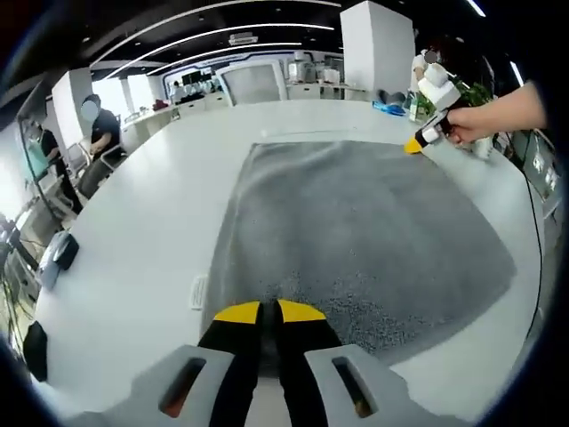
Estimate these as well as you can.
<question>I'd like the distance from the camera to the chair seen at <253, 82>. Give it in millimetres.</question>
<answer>Approximately 932 millimeters.</answer>
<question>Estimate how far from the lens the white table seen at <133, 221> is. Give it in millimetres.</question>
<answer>Approximately 209 millimeters.</answer>
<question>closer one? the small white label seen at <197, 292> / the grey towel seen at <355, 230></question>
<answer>The small white label.</answer>
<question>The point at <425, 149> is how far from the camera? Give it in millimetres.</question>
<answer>Approximately 330 millimeters.</answer>
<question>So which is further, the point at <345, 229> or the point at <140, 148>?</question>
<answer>The point at <140, 148>.</answer>
